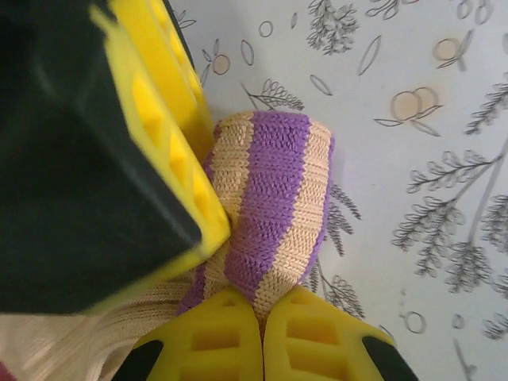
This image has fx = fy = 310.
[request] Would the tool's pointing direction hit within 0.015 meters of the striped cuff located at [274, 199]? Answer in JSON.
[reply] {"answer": false}
